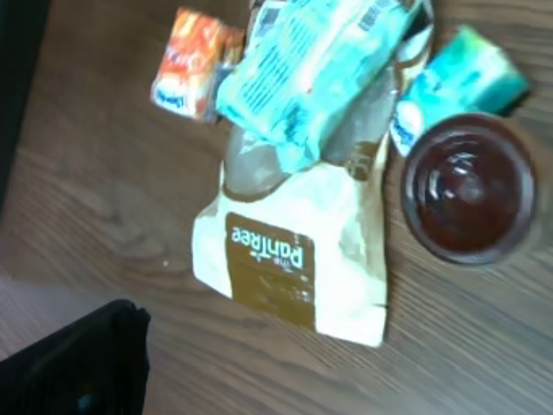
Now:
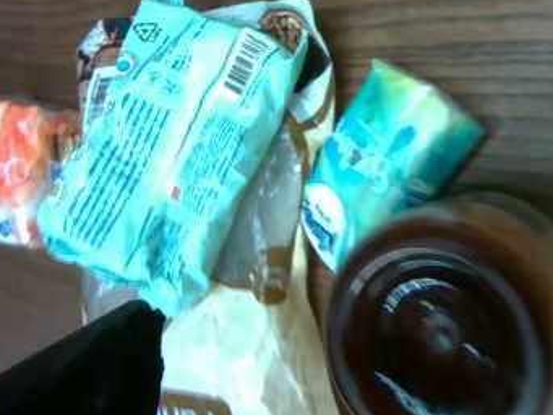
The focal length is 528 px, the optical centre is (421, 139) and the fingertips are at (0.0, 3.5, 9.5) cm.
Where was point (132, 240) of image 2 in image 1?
[276, 115]
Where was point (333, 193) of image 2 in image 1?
[417, 108]
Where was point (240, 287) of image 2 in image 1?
[338, 165]
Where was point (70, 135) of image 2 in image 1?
[233, 45]
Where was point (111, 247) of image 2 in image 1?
[262, 116]
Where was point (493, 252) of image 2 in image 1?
[512, 139]
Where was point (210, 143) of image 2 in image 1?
[339, 62]
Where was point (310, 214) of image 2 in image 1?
[398, 122]
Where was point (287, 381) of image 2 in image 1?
[356, 236]
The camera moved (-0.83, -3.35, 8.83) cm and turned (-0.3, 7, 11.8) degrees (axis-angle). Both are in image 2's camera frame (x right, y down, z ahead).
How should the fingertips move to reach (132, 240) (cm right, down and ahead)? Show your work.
Match in image 1: (276, 115)
Lens distortion: small
Without the rotation = (276, 115) rotated by (0.3, -7, -11.8) degrees = (202, 149)
Shift in y = 149 - 240 = -91 px
Pixels from centre = 149 - 139 = 10 px
Depth = (focal length × move down - pixels from centre × move ahead) / shift = (528 × (-3.35) - 10 × 8.83) / (-91) = (-1768.8 - 88.3) / (-91) = -1857.1 / (-91) = 20.4 cm
Right of the camera ≈ -11.3 cm
Down from the camera ≈ 4.0 cm
Offset = (right, down, depth) - fingertips = (-11.3, 4.0, 20.4) - (0.0, 3.5, 9.5) = (-11.3, 0.5, 10.9) cm
Between the fingers? no
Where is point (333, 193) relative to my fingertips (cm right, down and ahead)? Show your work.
Match in image 1: (417, 108)
Lens distortion: small
Without the rotation = (417, 108) rotated by (0.3, -7, -11.8) degrees = (346, 113)
Shift in y = 113 - 193 = -80 px
Pixels from centre = 113 - 139 = -26 px
Depth = (focal length × move down - pixels from centre × move ahead) / shift = (528 × (-3.35) - (-26) × 8.83) / (-80) = (-1768.8 - (-229.58)) / (-80) = -1539.22 / (-80) = 19.2 cm
Right of the camera = (x - centre x) × depth / focal length = (333 - 421) × 19.2 / 528 = -3.2 cm
Down from the camera = (y - centre y) × depth / focal length = (193 - 139) × 19.2 / 528 = 2.0 cm
Offset = (right, down, depth) - fingertips = (-3.2, 2.0, 19.2) - (0.0, 3.5, 9.5) = (-3.2, -1.5, 9.7) cm
Between the fingers? no
